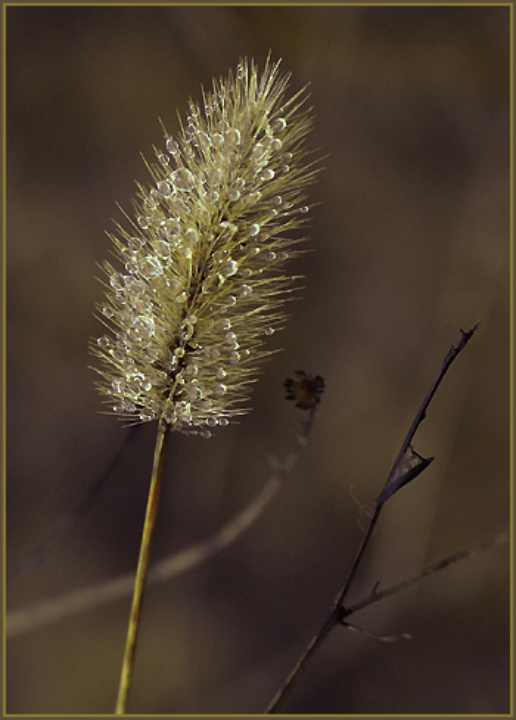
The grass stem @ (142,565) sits 12 cm from the camera.
